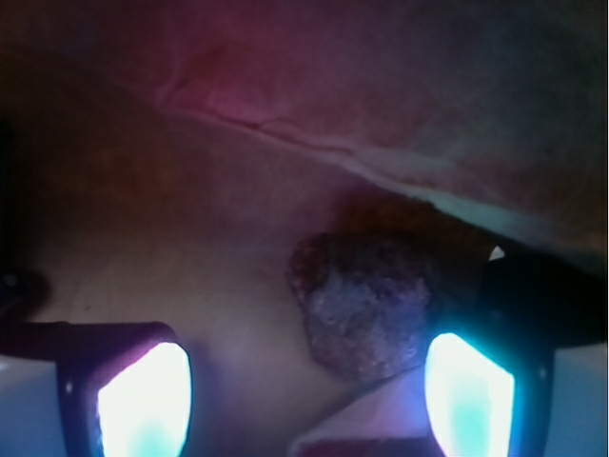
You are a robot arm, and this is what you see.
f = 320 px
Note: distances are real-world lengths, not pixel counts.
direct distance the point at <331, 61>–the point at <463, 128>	3.6 centimetres.
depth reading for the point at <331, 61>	7.2 centimetres.
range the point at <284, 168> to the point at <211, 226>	2.5 centimetres.
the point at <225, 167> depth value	8.2 centimetres.
